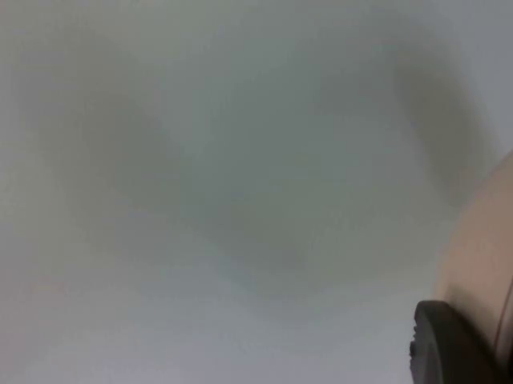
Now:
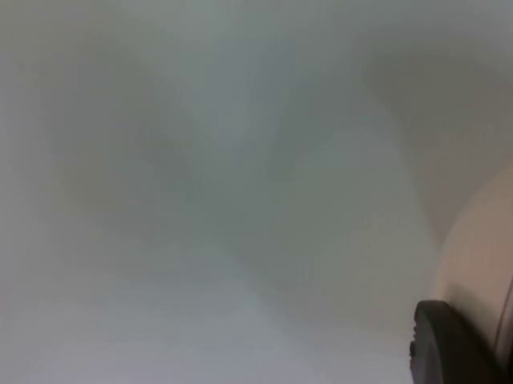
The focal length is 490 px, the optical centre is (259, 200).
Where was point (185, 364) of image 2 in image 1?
[208, 322]
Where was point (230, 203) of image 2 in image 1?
[246, 188]
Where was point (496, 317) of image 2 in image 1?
on the gripper
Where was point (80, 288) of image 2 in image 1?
[124, 257]
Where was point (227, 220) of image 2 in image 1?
[243, 202]
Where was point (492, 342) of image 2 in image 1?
on the gripper
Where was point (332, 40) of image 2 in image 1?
[329, 58]
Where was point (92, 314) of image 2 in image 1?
[133, 279]
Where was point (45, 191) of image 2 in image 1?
[98, 178]
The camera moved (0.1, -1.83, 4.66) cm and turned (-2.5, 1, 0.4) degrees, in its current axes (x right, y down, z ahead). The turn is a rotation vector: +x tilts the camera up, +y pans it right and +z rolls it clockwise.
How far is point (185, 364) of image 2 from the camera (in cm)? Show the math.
In image 1: (208, 322)
Lens distortion: small
With the camera's turn undone = (208, 322) rotated by (2.5, -1, -0.4) degrees = (201, 300)
Disparity in y = 300 − 364 = -64 px
Pixels from centre = 300 − 200 = 100 px
Depth = (focal length × move down − pixels from centre × move ahead) / disparity = (490 × (-1.83) − 100 × 4.66) / (-64) = (-896.7 − 466) / (-64) = -1362.7 / (-64) = 21.3 cm
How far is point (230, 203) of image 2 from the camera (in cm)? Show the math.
In image 1: (246, 188)
Lens distortion: small
With the camera's turn undone = (246, 188) rotated by (2.5, -1, -0.4) degrees = (237, 167)
Disparity in y = 167 − 203 = -36 px
Pixels from centre = 167 − 200 = -33 px
Depth = (focal length × move down − pixels from centre × move ahead) / disparity = (490 × (-1.83) − (-33) × 4.66) / (-36) = (-896.7 − (-153.78)) / (-36) = -742.92 / (-36) = 20.6 cm
